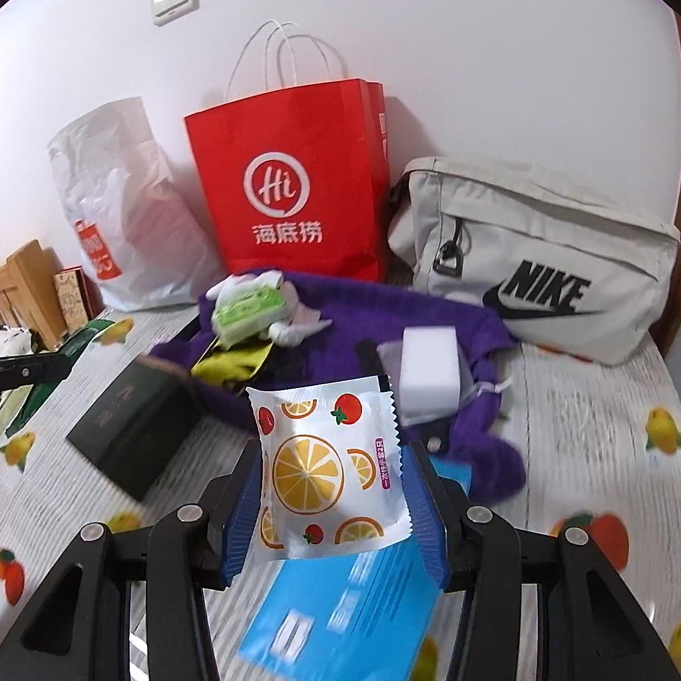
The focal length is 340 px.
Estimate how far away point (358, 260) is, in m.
0.408
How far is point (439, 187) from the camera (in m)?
0.311
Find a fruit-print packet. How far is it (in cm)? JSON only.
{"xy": [332, 496], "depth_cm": 11.0}
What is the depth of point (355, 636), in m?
0.126
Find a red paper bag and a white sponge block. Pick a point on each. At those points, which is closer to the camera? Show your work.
Red paper bag: at (292, 164), depth ≈ 34.0 cm
White sponge block: at (430, 351), depth ≈ 28.8 cm
Depths: 28.8 < 34.0
Closer to the camera: white sponge block
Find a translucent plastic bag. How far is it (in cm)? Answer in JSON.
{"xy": [148, 254], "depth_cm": 40.0}
